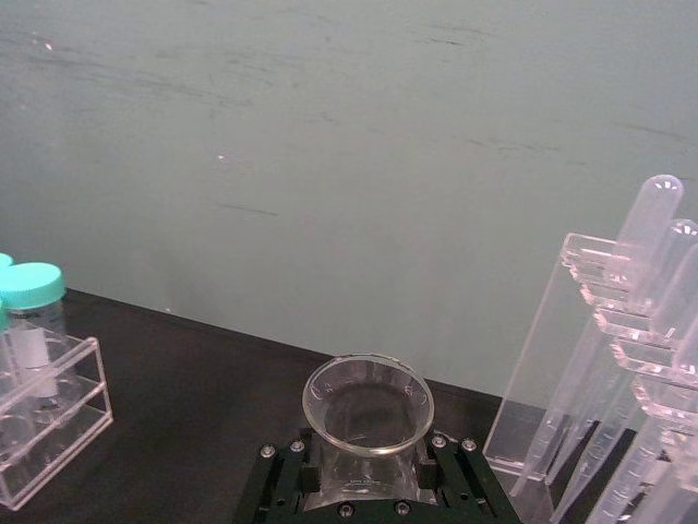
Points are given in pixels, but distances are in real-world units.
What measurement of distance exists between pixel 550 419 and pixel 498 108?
1.548 ft

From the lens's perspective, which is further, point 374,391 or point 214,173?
point 214,173

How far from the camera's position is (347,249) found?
770 mm

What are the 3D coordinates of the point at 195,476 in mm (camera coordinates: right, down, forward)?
(-101, 143, 286)

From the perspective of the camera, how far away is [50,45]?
72.7 cm

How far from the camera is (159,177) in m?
0.792

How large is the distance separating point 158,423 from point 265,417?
7.9 cm

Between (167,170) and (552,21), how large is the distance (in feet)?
2.141

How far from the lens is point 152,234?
2.808ft

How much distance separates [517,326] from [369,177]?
1.220 feet

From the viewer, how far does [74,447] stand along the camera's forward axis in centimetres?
28.7

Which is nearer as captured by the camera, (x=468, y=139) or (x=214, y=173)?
(x=468, y=139)

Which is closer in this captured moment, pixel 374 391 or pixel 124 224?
pixel 374 391

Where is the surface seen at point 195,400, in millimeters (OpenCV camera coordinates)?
(-121, 109, 342)

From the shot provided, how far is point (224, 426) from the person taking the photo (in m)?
0.324

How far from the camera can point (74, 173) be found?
831 mm

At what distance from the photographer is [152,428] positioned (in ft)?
1.027
